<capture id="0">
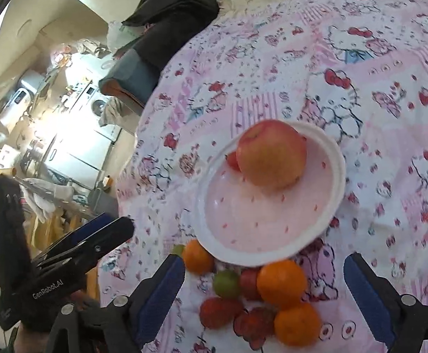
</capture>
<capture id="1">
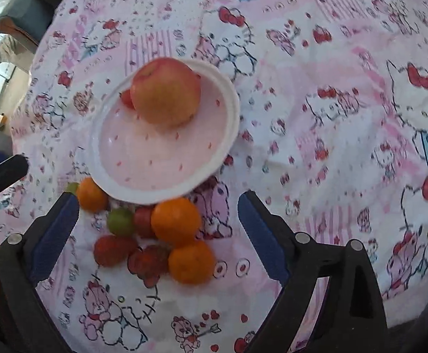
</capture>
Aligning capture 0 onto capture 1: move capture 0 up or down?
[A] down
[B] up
[B]

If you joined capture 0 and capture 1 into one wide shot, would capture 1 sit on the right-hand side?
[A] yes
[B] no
[A]

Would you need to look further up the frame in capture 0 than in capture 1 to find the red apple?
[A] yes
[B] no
[B]

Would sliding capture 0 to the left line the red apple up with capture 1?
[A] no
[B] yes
[B]

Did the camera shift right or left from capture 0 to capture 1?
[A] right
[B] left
[A]

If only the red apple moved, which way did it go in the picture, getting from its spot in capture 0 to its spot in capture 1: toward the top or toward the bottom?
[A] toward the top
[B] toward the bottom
[A]

